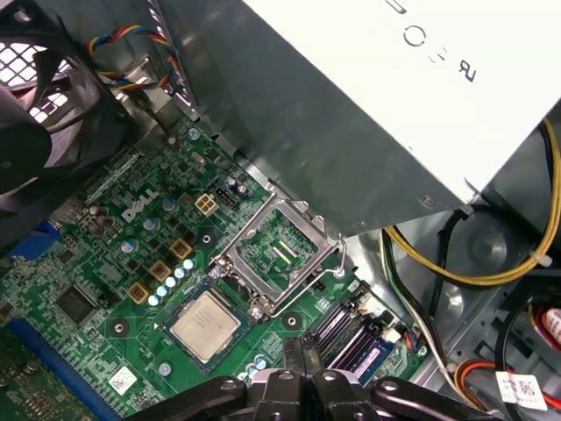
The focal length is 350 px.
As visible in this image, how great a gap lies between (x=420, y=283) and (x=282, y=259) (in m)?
0.098

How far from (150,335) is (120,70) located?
0.506 feet

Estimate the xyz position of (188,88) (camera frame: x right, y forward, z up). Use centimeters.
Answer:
(-5.4, 20.7, 7.6)

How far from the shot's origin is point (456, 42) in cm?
9.5

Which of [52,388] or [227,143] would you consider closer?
[52,388]

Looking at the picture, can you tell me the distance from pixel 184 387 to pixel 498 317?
8.29 inches

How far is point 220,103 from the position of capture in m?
0.187

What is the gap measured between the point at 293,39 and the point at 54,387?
209 millimetres

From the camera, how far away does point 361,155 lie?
4.44 inches

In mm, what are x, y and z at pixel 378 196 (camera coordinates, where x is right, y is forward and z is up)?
(36, 127, 7)

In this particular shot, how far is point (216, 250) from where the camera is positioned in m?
0.223

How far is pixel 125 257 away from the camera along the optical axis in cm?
21.8

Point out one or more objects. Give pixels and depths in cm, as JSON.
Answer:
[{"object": "cpu", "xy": [206, 325], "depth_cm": 20.9}, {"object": "raised load plate", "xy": [278, 255], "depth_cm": 22.5}]

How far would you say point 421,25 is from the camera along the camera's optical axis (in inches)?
3.76

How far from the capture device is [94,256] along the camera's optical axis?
0.217m

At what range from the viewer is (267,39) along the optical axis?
10.0 cm

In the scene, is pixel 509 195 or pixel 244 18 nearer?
pixel 244 18

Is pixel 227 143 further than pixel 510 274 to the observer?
Yes
